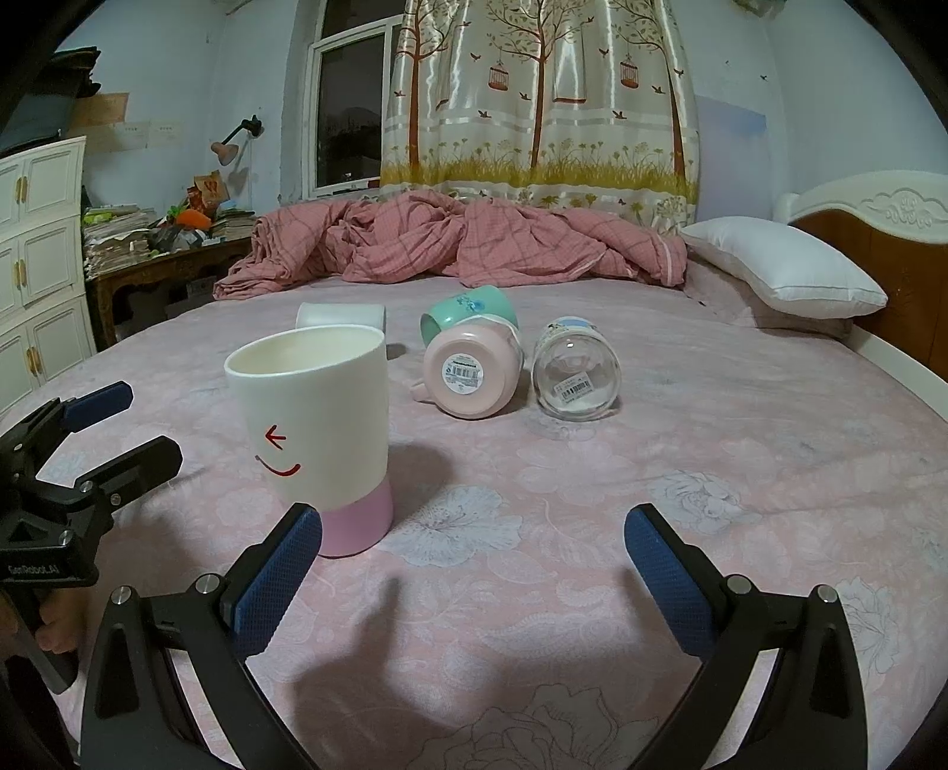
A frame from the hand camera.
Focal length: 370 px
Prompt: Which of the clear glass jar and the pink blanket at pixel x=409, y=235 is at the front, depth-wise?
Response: the clear glass jar

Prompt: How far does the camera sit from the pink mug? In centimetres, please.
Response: around 29 cm

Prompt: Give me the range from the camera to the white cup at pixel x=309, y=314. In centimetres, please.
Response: around 40 cm

